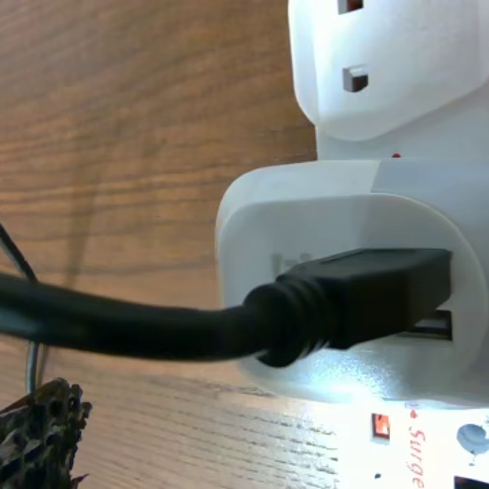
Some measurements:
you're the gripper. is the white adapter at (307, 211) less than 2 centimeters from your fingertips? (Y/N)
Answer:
N
